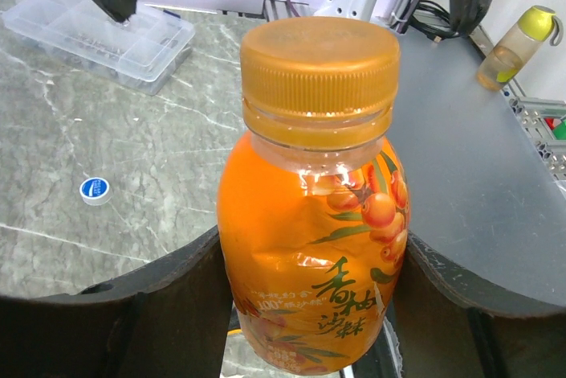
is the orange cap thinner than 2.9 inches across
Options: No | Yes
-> Yes
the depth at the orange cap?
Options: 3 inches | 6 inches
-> 3 inches
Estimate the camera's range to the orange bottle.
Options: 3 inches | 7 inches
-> 3 inches
